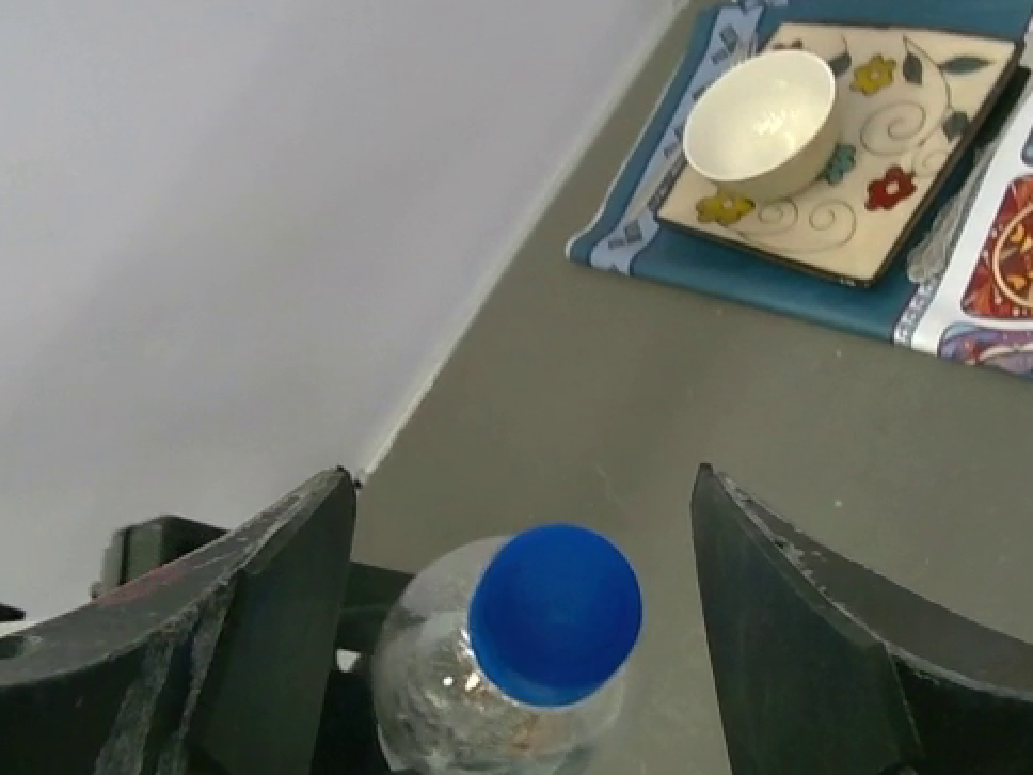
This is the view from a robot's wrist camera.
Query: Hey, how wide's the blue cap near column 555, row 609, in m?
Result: 0.030 m
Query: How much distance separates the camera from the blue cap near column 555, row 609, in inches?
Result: 5.5 in
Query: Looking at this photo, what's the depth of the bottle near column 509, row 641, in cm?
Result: 13.8 cm
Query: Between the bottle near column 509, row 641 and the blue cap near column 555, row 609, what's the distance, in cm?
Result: 0.9 cm
